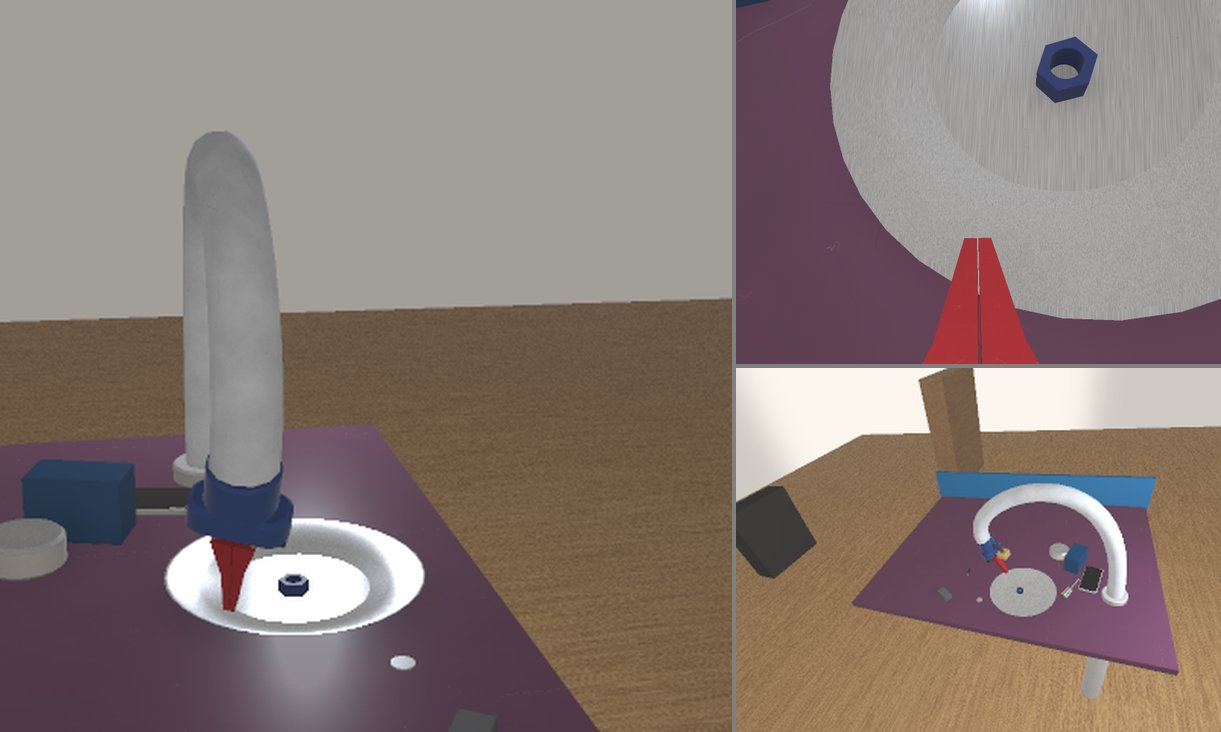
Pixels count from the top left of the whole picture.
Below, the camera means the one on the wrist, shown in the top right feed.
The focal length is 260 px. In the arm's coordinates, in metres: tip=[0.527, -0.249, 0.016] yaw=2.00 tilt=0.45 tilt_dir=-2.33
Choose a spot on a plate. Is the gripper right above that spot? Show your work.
Plate: pixel (1034, 164)
Going straight down, the gripper lands at: (983, 249)
Offset right in the image: about 0.027 m
Offset up in the image: about 0.043 m
Image right, in the arm's axes = (cos(yaw), sin(yaw)) = (cos(2.00), sin(2.00)) = (-0.416, 0.909)
Image up, in the arm's axes = (-sin(yaw), cos(yaw)) = (-0.909, -0.416)
Move = offset right * image right + offset up * image up = 0.027 * (-0.416, 0.909) + 0.043 * (-0.909, -0.416) = (-0.050, 0.007) m
Target = tip + move = (0.527, -0.249) + (-0.050, 0.007) = (0.477, -0.242) m
Length of the move = sqrt((-0.050)^2 + 0.007^2) = 0.050 m
Lined up (within 0.02 m)? 0.050 >= 0.02, so no
